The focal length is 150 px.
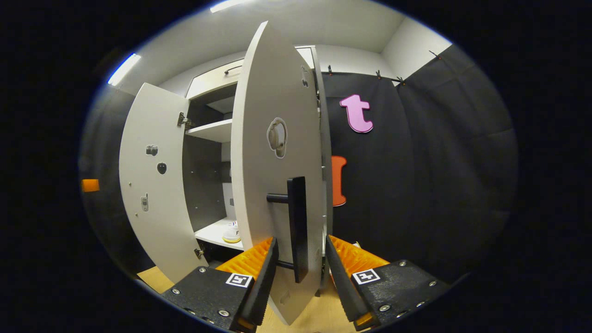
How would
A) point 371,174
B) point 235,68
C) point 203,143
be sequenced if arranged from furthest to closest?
point 371,174 → point 203,143 → point 235,68

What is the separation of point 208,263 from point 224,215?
0.322 m

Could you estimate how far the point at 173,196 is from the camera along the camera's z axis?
374mm

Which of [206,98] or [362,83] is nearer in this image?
[206,98]

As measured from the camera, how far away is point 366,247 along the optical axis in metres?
0.702

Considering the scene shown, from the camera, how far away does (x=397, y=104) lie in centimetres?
72.4

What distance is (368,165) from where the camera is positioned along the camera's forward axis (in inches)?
28.24

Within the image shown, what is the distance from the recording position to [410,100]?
676 millimetres

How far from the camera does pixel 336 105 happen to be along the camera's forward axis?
29.19 inches

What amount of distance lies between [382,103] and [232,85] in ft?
2.792

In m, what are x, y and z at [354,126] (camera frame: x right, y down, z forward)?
(0.313, -0.270, 0.721)

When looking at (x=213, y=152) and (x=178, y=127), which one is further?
(x=213, y=152)

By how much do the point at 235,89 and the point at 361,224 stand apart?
0.945 m

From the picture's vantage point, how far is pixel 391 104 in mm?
727

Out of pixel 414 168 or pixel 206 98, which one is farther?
pixel 414 168

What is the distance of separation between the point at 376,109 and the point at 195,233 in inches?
46.62

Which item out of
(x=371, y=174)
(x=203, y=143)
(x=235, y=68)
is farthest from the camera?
(x=371, y=174)

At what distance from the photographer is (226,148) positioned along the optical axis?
28.66 inches

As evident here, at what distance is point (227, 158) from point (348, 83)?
0.906 meters

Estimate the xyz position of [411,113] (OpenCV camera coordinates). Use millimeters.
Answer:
(762, -426, 685)

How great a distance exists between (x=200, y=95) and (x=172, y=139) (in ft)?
0.762

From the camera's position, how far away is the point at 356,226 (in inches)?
28.12

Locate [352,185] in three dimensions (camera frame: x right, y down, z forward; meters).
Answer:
(0.285, 0.091, 0.721)
